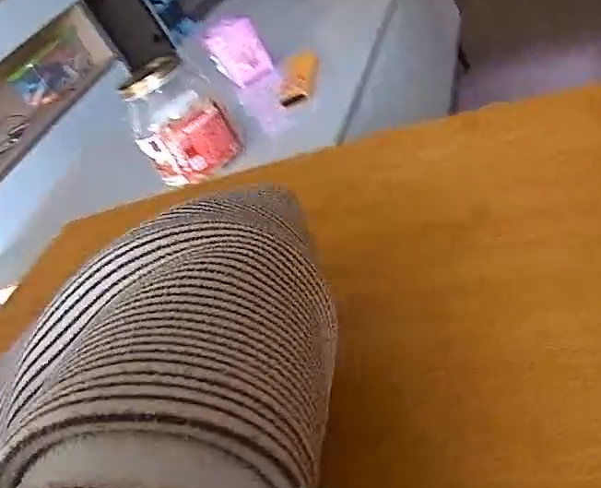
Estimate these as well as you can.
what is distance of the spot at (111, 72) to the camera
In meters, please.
2.758 m.
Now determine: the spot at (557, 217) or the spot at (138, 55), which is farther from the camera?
The spot at (138, 55).
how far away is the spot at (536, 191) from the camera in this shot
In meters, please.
0.304 m.
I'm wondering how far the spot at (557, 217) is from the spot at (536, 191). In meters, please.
0.024 m.
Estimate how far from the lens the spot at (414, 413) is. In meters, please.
0.238 m.
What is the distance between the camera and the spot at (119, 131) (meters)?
1.172 m.
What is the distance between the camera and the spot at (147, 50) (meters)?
3.049 m.
